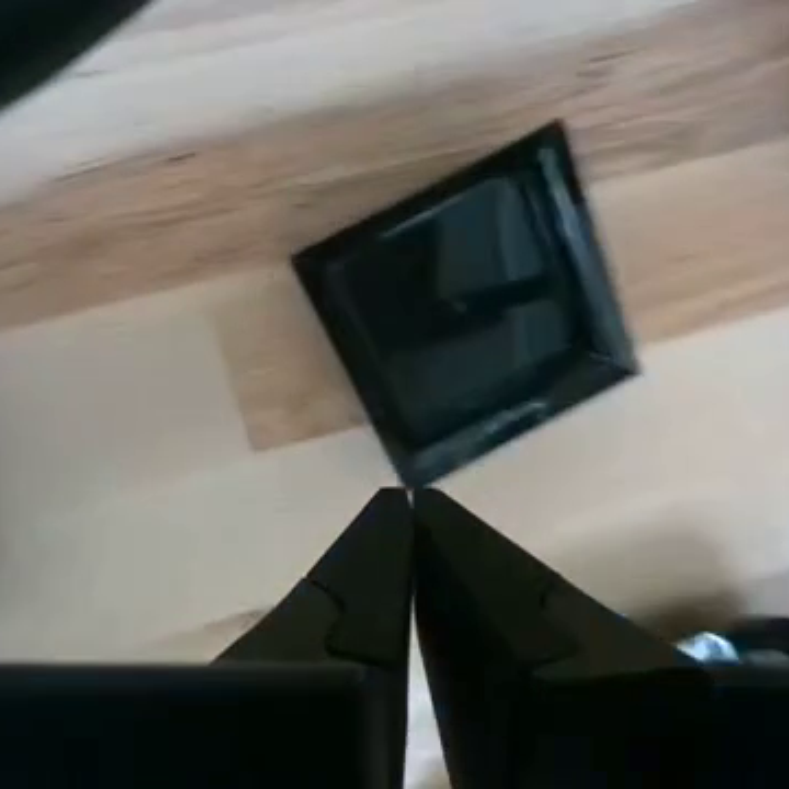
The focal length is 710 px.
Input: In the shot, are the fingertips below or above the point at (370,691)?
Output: Above.
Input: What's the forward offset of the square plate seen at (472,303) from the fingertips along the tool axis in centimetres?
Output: 6.4cm.
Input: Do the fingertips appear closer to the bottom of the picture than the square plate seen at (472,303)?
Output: Yes.
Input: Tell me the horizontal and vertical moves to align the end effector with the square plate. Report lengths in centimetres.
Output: Right by 1.8cm, up by 2.1cm.
